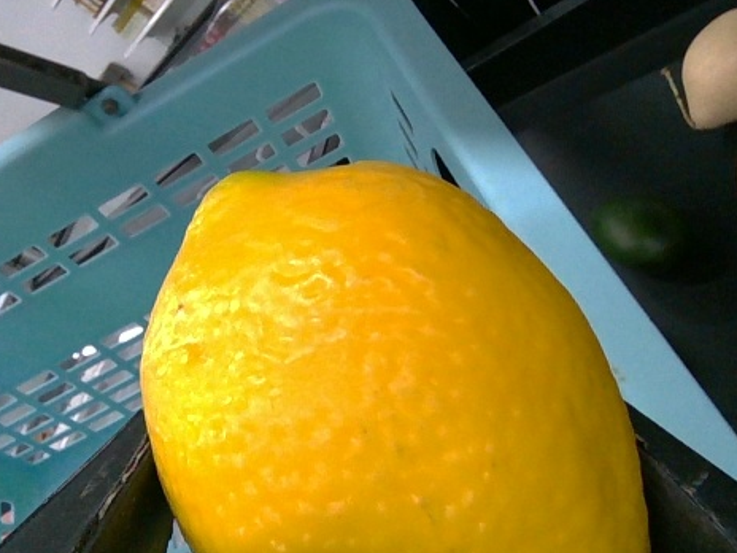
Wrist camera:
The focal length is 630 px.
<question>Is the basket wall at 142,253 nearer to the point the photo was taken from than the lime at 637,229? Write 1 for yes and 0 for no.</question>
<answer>1</answer>
